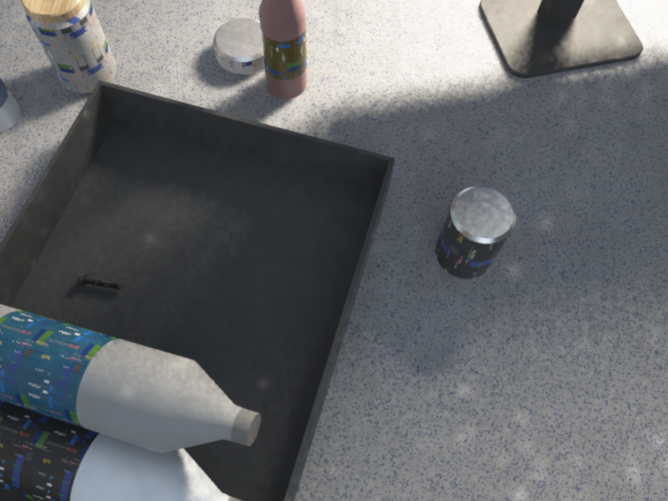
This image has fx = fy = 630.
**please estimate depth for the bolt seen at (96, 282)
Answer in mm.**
766

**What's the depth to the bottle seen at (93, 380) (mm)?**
570

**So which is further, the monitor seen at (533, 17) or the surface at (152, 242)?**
monitor seen at (533, 17)

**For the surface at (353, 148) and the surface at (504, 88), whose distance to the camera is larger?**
surface at (504, 88)

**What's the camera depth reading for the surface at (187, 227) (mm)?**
813

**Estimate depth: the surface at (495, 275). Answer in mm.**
799

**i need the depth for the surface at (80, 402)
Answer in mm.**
570

